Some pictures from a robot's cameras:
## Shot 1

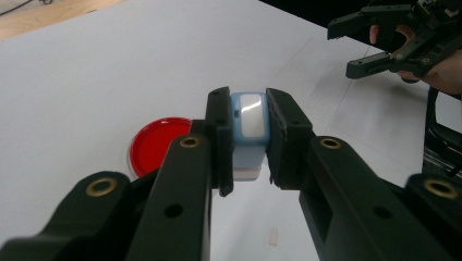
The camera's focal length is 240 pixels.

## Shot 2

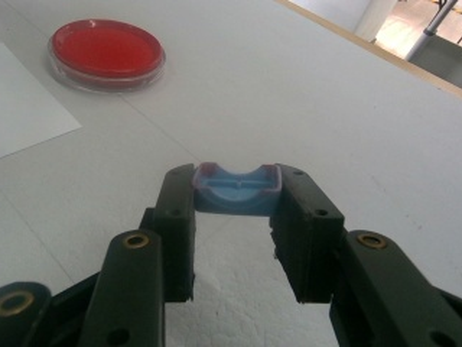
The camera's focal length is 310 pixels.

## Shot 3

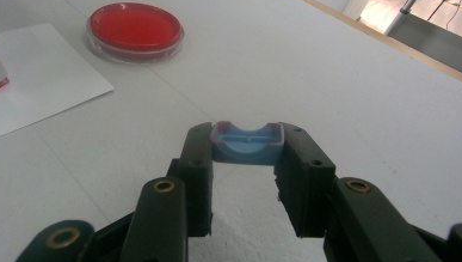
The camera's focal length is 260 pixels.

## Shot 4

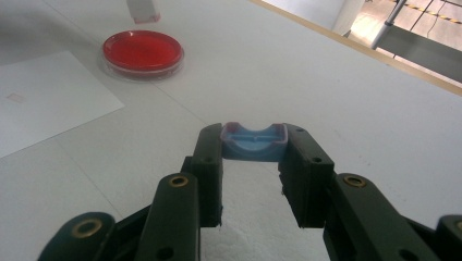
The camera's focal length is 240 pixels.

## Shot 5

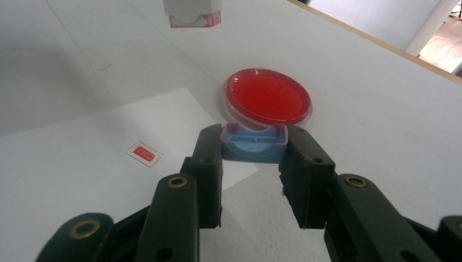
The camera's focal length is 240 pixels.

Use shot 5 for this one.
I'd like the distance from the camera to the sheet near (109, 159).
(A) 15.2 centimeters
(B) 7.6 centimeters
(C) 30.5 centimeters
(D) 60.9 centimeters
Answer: A
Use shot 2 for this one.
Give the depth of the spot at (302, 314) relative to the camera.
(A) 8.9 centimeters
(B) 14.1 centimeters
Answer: B
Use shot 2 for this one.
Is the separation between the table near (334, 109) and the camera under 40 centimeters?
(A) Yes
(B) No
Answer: A
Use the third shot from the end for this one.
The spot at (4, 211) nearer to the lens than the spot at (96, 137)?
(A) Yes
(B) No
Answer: A
